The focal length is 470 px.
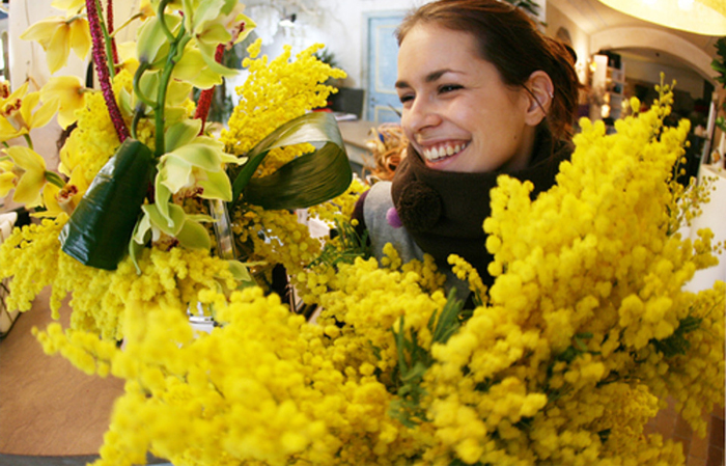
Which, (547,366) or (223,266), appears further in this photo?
(223,266)

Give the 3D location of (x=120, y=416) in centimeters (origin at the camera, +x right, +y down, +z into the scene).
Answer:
(-13, 10, 25)

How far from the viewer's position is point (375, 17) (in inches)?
161

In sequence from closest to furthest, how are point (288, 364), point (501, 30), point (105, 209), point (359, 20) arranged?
point (288, 364), point (105, 209), point (501, 30), point (359, 20)

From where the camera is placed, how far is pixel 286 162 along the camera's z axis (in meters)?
0.69

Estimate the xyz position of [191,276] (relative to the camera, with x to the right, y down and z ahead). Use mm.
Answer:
(-176, 45, 478)

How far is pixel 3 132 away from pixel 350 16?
4135 millimetres

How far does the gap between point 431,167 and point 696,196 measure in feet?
1.06

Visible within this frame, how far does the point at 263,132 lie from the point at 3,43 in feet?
4.39

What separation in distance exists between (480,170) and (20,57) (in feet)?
4.93

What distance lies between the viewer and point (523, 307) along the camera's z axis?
320 millimetres

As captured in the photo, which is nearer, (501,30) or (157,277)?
(157,277)

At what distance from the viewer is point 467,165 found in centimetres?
67

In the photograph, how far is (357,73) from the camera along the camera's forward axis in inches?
171

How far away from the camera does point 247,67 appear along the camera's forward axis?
673 millimetres

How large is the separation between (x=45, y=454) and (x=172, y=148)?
47 centimetres

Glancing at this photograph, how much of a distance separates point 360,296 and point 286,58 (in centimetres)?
39

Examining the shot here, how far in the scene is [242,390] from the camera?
0.81 feet

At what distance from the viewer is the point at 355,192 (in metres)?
0.88

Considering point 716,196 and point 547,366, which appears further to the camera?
point 716,196

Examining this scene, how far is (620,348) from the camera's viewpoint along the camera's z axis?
36 cm

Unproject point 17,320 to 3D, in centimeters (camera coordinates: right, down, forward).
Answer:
(-69, 17, 93)

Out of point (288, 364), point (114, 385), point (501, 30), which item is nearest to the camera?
point (288, 364)
